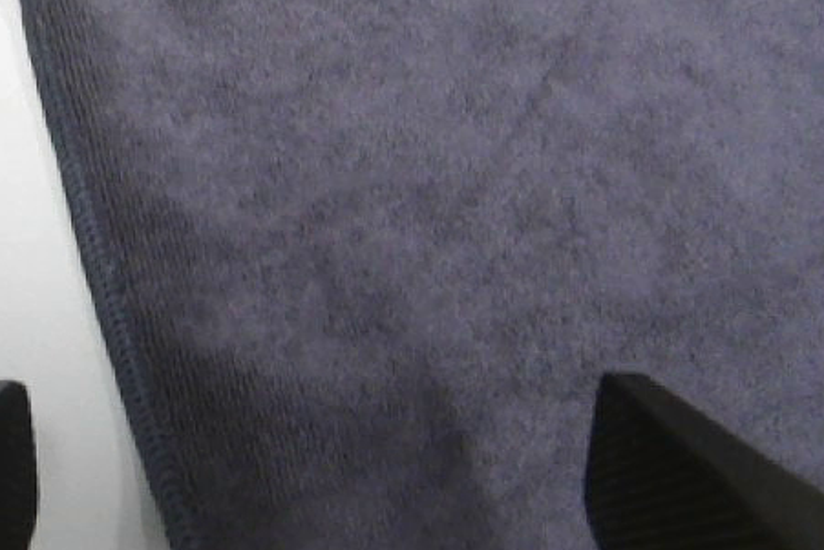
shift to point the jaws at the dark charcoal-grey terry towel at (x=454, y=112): Right: 3.8 cm, then up: 1.3 cm
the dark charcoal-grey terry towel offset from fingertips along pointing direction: 11.9 cm
